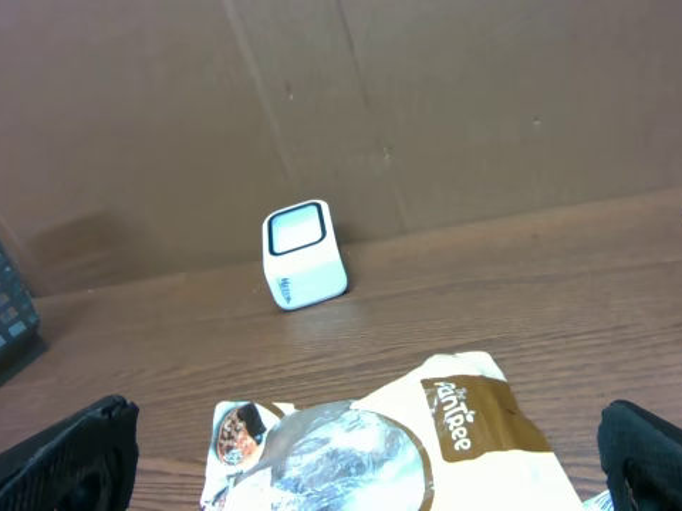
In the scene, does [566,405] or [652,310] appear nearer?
[566,405]

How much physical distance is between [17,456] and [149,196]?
75.8 centimetres

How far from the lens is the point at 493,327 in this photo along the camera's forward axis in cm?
40.6

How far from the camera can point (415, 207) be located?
2.076 ft

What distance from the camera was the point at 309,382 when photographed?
425 millimetres

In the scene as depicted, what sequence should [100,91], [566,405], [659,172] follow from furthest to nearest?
[100,91]
[659,172]
[566,405]

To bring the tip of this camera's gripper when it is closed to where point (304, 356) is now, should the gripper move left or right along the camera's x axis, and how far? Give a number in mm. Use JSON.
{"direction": "left", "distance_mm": 43}

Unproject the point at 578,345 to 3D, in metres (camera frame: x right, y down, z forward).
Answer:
(0.189, 0.072, 0.349)

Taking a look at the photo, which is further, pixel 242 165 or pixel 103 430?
pixel 242 165

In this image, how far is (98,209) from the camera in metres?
0.823

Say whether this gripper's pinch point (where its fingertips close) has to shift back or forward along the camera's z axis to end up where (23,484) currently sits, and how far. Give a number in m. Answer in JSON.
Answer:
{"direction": "back", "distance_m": 0.025}

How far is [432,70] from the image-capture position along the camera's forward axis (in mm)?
542

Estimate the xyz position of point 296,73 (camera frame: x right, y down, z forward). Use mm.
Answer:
(-56, -235, 598)

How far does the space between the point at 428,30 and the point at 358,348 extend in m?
0.369

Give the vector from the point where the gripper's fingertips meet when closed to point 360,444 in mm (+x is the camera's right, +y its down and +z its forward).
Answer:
(5, 84, 192)

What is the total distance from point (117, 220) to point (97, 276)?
0.484 feet

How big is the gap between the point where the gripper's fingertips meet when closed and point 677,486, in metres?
0.052

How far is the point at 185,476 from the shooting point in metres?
0.372

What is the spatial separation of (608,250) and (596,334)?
5.43 inches

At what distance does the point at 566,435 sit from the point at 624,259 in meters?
0.227

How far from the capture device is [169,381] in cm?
50.7

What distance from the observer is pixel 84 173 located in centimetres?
79.5

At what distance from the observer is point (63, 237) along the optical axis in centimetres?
88.4

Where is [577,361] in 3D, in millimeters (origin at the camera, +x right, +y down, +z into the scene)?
(181, 81, 336)

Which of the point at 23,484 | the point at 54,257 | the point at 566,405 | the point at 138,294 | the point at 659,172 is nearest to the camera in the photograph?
the point at 23,484

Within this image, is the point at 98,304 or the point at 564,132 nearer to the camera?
the point at 564,132

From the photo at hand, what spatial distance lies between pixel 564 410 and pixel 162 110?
25.44 inches
